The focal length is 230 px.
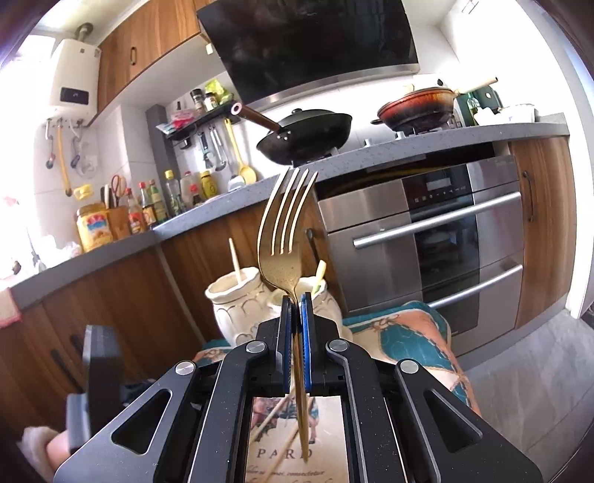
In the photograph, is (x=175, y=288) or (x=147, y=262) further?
(x=175, y=288)

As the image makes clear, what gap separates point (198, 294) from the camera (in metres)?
0.620

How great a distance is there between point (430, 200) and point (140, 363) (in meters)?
0.797

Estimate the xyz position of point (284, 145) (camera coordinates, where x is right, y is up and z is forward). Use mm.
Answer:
(-38, 310, 665)

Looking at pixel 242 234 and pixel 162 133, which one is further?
pixel 162 133

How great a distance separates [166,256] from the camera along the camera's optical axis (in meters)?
0.604

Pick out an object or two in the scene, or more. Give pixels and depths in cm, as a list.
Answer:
- cream ceramic double-pot utensil holder (238, 308): 27.8 cm
- stainless steel oven (427, 242): 48.9 cm
- slim gold metal fork (284, 230): 12.8 cm
- pale wooden stick (235, 266): 34.6 cm

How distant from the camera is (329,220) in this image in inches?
20.14

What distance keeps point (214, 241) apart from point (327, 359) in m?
0.544

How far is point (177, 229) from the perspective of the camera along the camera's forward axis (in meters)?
0.543

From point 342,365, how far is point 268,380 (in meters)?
0.025

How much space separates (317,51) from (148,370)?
4.267 feet

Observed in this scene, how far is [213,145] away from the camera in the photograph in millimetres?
1007

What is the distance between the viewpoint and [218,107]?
89.2 centimetres

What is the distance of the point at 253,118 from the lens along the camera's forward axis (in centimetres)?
49.5

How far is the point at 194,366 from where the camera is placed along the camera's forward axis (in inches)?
2.52

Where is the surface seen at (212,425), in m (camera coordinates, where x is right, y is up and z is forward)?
(-0.021, -0.044, 0.040)

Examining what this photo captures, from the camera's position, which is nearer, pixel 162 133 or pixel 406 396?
pixel 406 396
